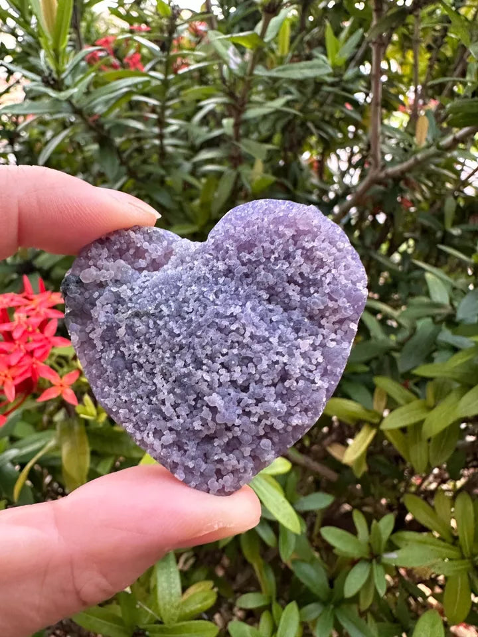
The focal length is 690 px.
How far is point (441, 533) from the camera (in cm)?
32.9
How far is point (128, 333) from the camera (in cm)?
25.1
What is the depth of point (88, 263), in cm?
25.8
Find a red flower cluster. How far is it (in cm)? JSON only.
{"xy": [111, 54], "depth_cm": 41.2}
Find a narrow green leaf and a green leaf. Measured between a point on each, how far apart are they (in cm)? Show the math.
Narrow green leaf: at (168, 588), depth: about 30.5 cm
Green leaf: at (298, 70), depth: about 35.7 cm
Difference in the image plane: about 25.6 cm
Depth difference = 35.7 - 30.5 = 5.2 cm
Total distance = sqrt(difference in the image plane^2 + depth difference^2) = sqrt(25.6^2 + 5.2^2) = 26.1 cm
